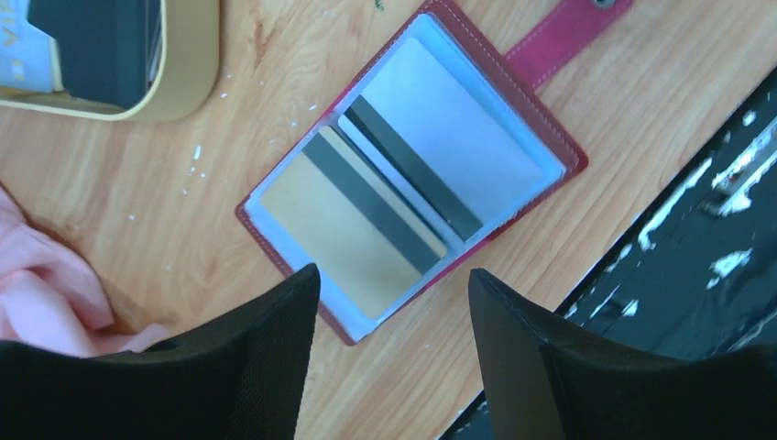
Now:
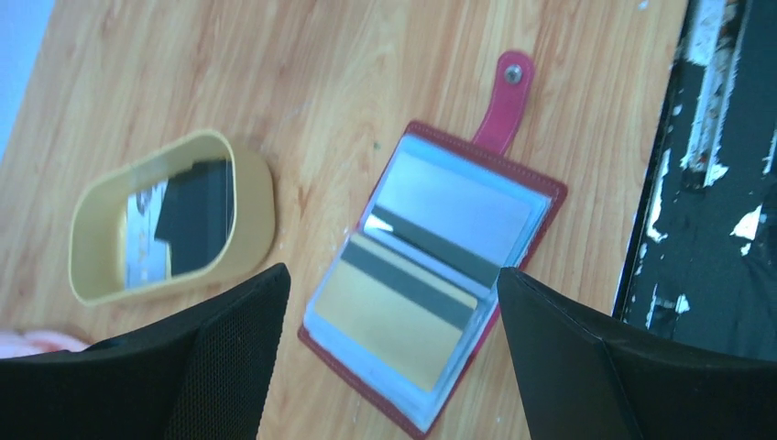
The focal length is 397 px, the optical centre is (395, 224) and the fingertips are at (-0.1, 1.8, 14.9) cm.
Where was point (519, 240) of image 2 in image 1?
[512, 202]
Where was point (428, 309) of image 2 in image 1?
[391, 242]
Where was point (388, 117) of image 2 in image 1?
out of view
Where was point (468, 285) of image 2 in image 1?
[442, 230]
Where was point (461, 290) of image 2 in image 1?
[433, 233]
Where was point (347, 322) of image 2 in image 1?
[295, 224]
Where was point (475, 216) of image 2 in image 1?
[476, 158]
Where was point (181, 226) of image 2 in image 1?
[73, 20]
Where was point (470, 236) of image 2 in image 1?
[463, 179]
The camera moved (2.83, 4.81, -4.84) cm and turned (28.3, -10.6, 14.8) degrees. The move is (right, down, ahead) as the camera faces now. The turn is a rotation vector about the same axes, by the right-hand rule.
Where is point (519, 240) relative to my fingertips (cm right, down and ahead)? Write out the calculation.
Match in image 1: (512, 202)
Lens distortion: small
Corrected for the turn = (512, 202) rotated by (-28.3, 10.6, -14.8) degrees = (629, 368)
Parallax in y = 368 - 240 = 128 px
Pixels from centre = 368 - 224 = 144 px
Depth = (focal length × move down - pixels from centre × move ahead) / parallax = (397 × 4.81 - 144 × (-4.84)) / 128 = (1909.57 - (-696.96)) / 128 = 2606.53 / 128 = 20.4 cm
Right of the camera = (x - centre x) × depth / focal length = (519 - 395) × 20.4 / 397 = 6.4 cm
Down from the camera = (y - centre y) × depth / focal length = (240 - 224) × 20.4 / 397 = 0.8 cm
Offset = (right, down, depth) - fingertips = (6.4, 0.8, 20.4) - (-0.1, 1.8, 14.9) = (6.5, -1.0, 5.5) cm
If I closed now, would that point be between the fingertips? no
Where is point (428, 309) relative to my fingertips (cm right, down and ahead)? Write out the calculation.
Match in image 1: (391, 242)
Lens distortion: small
Corrected for the turn = (391, 242) rotated by (-28.3, 10.6, -14.8) degrees = (506, 452)
Parallax in y = 452 - 309 = 143 px
Pixels from centre = 452 - 224 = 228 px
Depth = (focal length × move down - pixels from centre × move ahead) / parallax = (397 × 4.81 - 228 × (-4.84)) / 143 = (1909.57 - (-1103.52)) / 143 = 3013.09 / 143 = 21.1 cm
Right of the camera = (x - centre x) × depth / focal length = (428 - 395) × 21.1 / 397 = 1.8 cm
Down from the camera = (y - centre y) × depth / focal length = (309 - 224) × 21.1 / 397 = 4.5 cm
Offset = (right, down, depth) - fingertips = (1.8, 4.5, 21.1) - (-0.1, 1.8, 14.9) = (1.9, 2.7, 6.2) cm
If I closed now, would that point be between the fingertips? no
